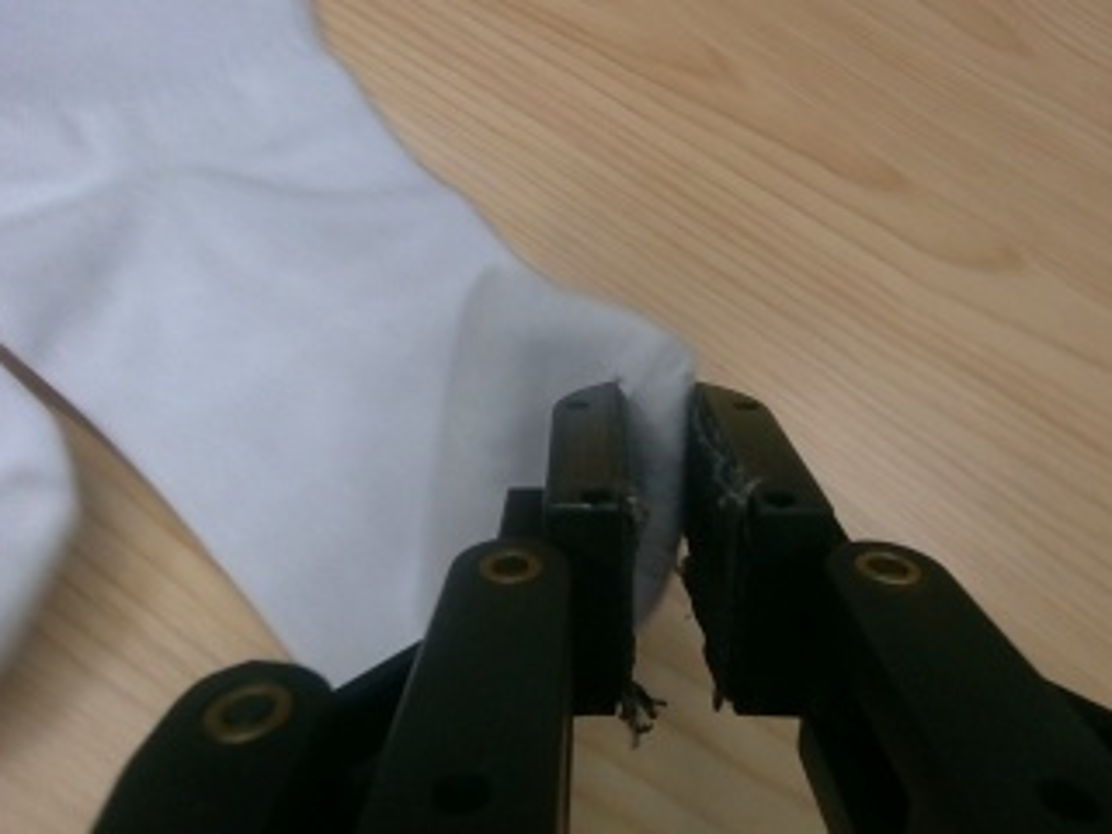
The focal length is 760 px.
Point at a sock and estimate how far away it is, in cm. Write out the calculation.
Position in the image: (182, 227)
Edge pixels: (144, 469), (416, 167)
Size in pixels = √((416 − 144)² + (469 − 167)²) = 406 px
True size ≈ 8.1 cm
Distance from the camera = focal length × true size ÷ size in pixels = 760 × 8.1 ÷ 406 = 15.2 cm
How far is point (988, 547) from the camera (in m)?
0.161
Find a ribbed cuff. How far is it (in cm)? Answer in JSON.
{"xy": [67, 50], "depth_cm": 15.5}
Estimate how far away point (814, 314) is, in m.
0.168
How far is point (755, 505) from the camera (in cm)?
7.6
